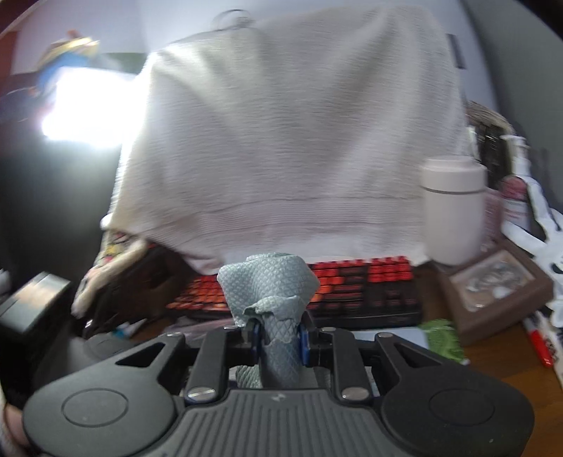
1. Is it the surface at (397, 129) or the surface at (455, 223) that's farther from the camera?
the surface at (397, 129)
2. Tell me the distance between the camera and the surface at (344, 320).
25.9 centimetres
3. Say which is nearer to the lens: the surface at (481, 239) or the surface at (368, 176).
the surface at (481, 239)
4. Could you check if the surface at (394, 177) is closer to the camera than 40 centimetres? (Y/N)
Y
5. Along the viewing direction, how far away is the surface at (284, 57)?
28.6 centimetres
